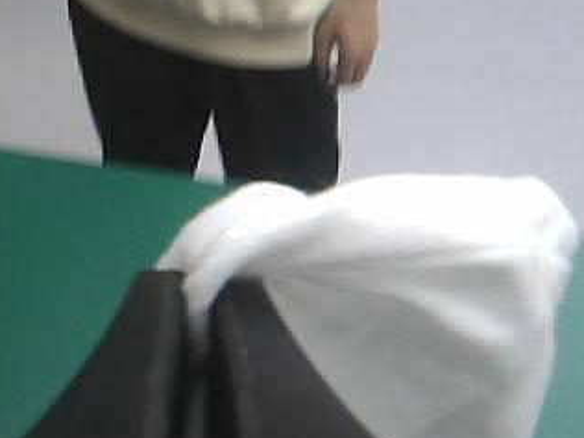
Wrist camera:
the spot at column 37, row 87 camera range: 222.6 cm
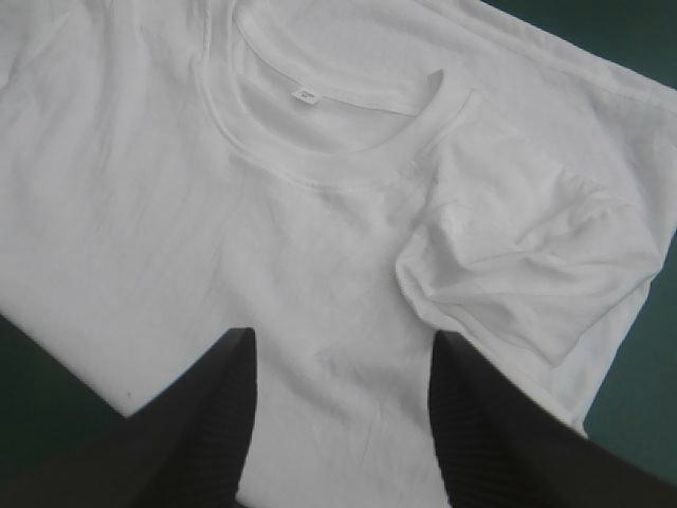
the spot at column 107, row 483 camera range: 6.3 cm
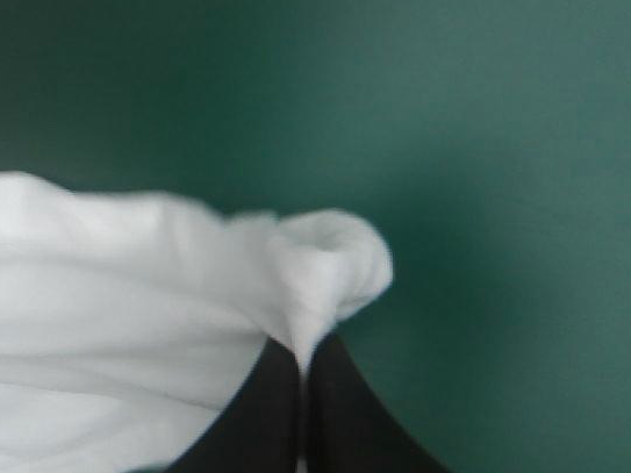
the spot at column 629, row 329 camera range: 19.3 cm
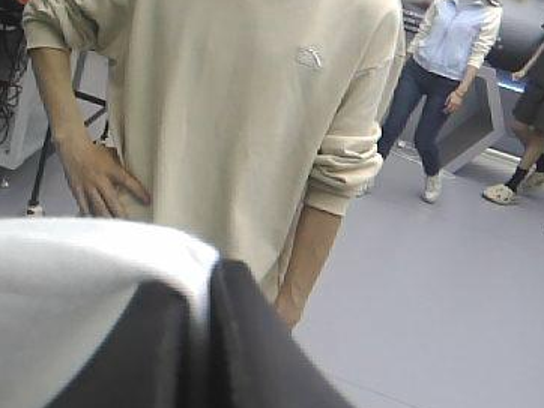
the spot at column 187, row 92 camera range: 106.0 cm
